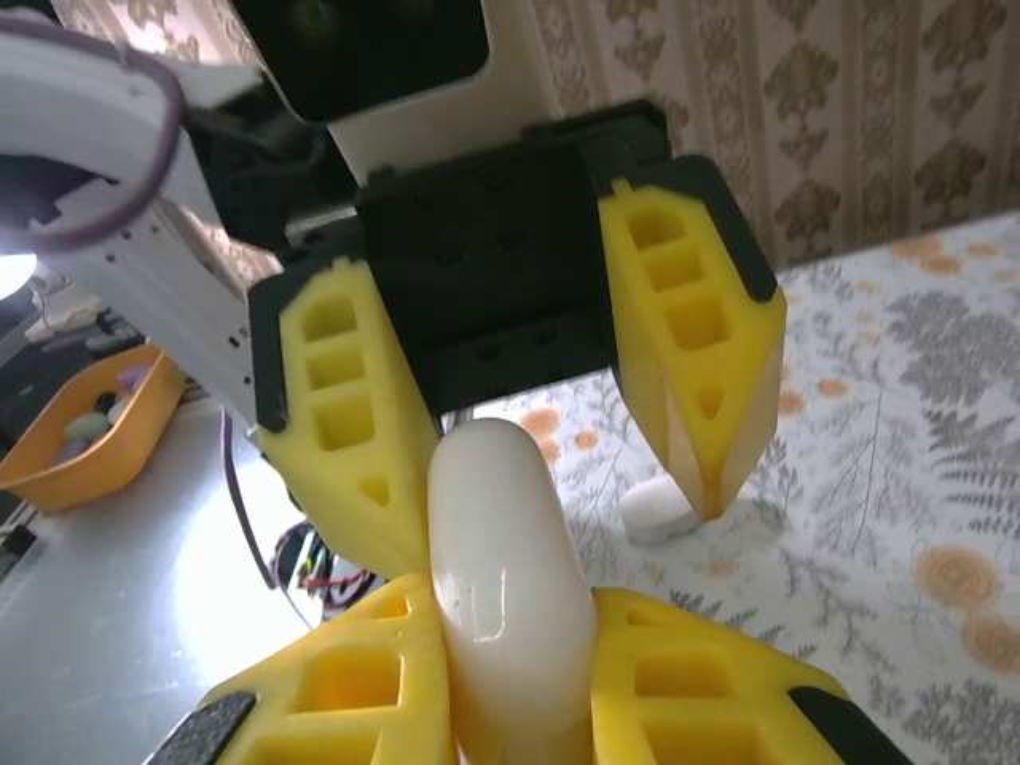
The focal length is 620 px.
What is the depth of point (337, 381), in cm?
11.7
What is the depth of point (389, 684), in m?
0.071
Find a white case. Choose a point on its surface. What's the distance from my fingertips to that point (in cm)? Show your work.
Where the fingertips would meet: at (522, 619), depth: about 9.3 cm
White case: at (494, 525), depth: about 8.0 cm
Ahead = object depth - fingertip depth = 8.0 - 9.3 = -1.3 cm
Right of the fingertips: about -0.4 cm
Down from the fingertips: about -1.7 cm
Distance = sqrt(ahead^2 + right^2 + down^2) = sqrt((-1.3)^2 + (-0.4)^2 + (-1.7)^2) = 2.2 cm
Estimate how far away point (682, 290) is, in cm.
11.3
